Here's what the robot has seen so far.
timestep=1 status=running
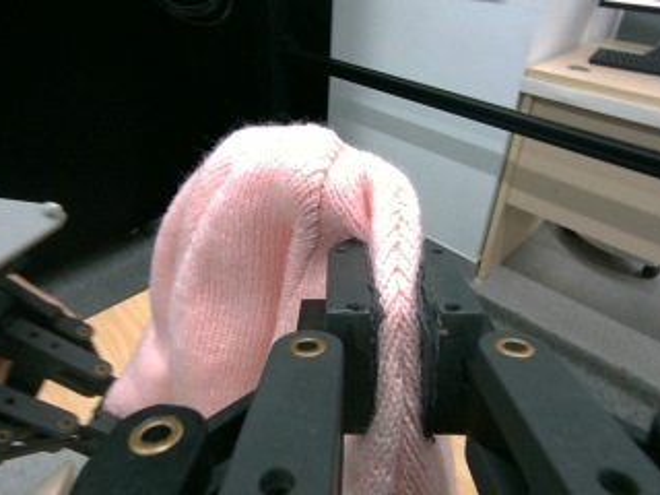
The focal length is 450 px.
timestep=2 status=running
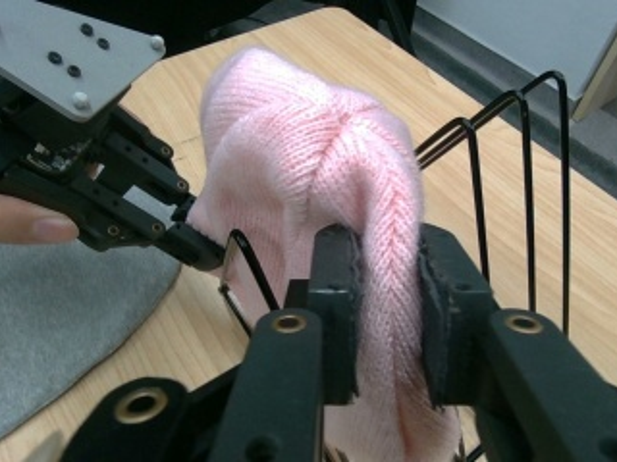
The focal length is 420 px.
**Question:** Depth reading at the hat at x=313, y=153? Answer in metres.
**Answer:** 0.1 m

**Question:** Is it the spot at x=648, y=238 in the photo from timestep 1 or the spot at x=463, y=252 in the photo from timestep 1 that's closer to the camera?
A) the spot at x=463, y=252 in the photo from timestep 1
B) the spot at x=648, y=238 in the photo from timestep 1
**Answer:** B

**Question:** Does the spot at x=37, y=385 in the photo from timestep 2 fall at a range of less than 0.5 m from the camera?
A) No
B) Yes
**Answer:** B

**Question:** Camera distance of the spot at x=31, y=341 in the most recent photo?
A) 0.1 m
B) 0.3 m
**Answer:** B

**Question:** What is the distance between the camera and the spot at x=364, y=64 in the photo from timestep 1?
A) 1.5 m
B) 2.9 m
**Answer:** A

